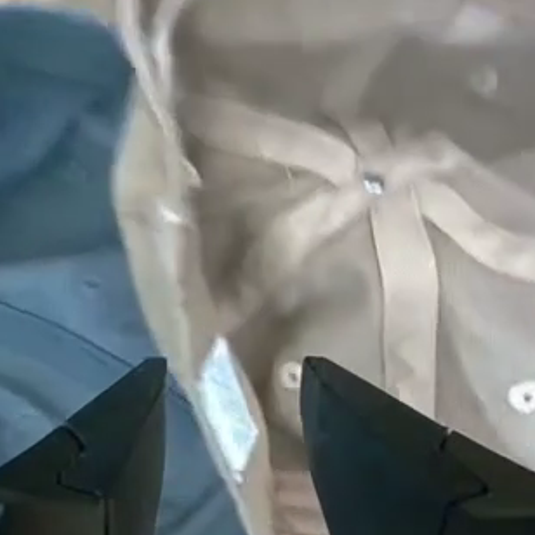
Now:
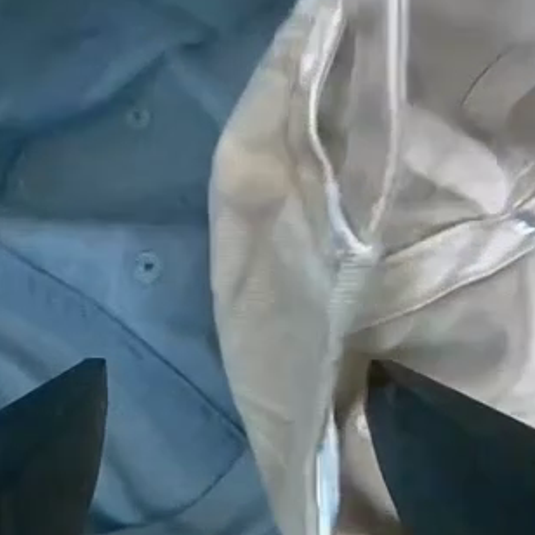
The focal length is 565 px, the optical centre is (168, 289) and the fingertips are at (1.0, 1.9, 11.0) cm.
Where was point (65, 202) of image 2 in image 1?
[20, 247]
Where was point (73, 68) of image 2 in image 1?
[5, 142]
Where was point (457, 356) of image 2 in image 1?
[333, 300]
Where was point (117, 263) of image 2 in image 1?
[66, 289]
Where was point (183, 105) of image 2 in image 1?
[94, 150]
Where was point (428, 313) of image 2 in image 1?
[306, 272]
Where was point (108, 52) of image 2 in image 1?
[26, 122]
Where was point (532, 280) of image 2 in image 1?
[378, 225]
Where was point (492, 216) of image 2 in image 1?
[341, 181]
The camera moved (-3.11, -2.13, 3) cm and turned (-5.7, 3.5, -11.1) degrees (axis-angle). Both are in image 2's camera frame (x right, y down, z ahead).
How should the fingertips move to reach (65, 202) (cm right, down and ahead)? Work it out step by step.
In image 1: (20, 247)
Lens distortion: small
With the camera's turn undone = (20, 247) rotated by (5.7, -3.5, 11.1) degrees = (-3, 157)
Disparity in x = -3 − 65 = -68 px
Pixels from centre = -3 − 168 = -171 px
Depth = (focal length × move right − pixels from centre × move ahead) / disparity = (565 × (-3.11) − (-171) × 3) / (-68) = (-1757.15 − (-513)) / (-68) = -1244.15 / (-68) = 18.3 cm
Right of the camera = (x − centre x) × depth / focal length = (65 − 168) × 18.3 / 565 = -3.3 cm
Down from the camera = (y − centre y) × depth / focal length = (202 − 289) × 18.3 / 565 = -2.8 cm
Offset = (right, down, depth) − fingertips = (-3.3, -2.8, 18.3) − (1.0, 1.9, 11.0) = (-4.3, -4.7, 7.3) cm
Would closing now pinch that exact spot? no
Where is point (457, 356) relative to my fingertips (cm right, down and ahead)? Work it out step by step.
In image 1: (333, 300)
Lens distortion: small
With the camera's turn undone = (333, 300) rotated by (5.7, -3.5, 11.1) degrees = (297, 272)
Disparity in x = 297 − 457 = -160 px
Pixels from centre = 297 − 168 = 129 px
Depth = (focal length × move right − pixels from centre × move ahead) / disparity = (565 × (-3.11) − 129 × 3) / (-160) = (-1757.15 − 387) / (-160) = -2144.15 / (-160) = 13.4 cm
Right of the camera = (x − centre x) × depth / focal length = (457 − 168) × 13.4 / 565 = 6.9 cm
Down from the camera = (y − centre y) × depth / focal length = (356 − 289) × 13.4 / 565 = 1.6 cm
Offset = (right, down, depth) − fingertips = (6.9, 1.6, 13.4) − (1.0, 1.9, 11.0) = (5.9, -0.3, 2.4) cm
Would closing now pinch that exact spot? no
